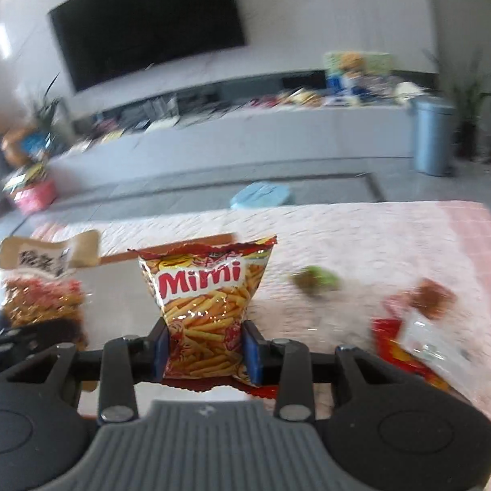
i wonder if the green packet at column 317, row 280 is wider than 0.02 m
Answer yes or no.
yes
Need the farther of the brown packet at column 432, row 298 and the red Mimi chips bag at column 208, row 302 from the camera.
the brown packet
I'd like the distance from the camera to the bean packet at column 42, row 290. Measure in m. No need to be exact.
about 0.19 m
